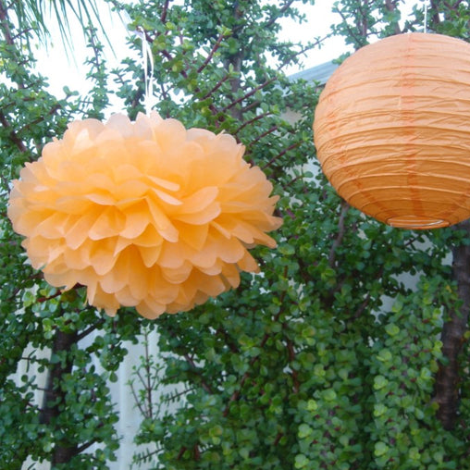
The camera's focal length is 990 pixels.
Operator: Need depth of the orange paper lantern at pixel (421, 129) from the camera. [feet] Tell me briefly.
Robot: 4.5 feet or so.
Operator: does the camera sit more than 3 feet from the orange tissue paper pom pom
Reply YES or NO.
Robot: YES
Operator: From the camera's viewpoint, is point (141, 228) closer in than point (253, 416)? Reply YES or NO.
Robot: YES
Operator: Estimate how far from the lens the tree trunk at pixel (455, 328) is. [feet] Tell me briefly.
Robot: About 6.3 feet from the camera.
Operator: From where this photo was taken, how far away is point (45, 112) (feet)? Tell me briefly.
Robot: The depth is 6.6 feet.
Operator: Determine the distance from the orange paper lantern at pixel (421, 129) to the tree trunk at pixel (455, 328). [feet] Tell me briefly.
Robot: Somewhere around 2.2 feet.
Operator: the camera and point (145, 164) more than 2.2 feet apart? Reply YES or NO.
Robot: YES
